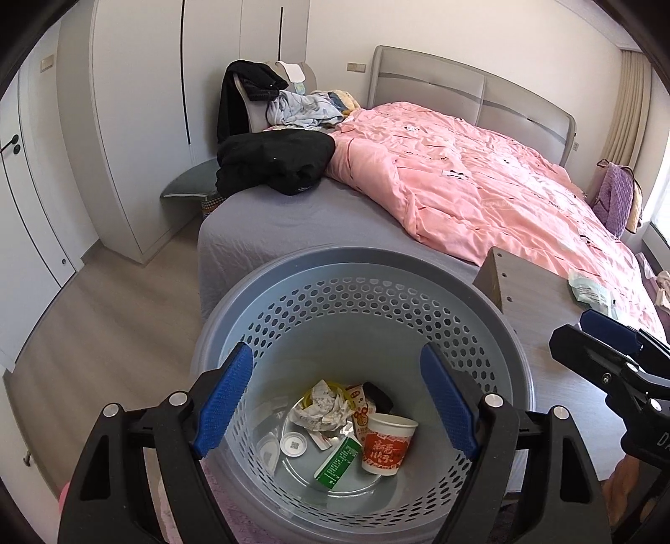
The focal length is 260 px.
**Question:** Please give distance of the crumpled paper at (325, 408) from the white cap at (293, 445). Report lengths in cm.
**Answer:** 8.1 centimetres.

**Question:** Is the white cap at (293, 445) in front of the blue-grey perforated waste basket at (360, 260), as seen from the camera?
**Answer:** No.

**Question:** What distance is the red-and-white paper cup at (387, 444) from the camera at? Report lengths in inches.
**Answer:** 11.1 inches.

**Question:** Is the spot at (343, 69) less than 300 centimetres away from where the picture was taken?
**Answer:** Yes.

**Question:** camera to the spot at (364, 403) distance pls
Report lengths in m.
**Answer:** 0.360 metres.

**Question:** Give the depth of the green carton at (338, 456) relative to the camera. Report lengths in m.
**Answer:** 0.288 metres.

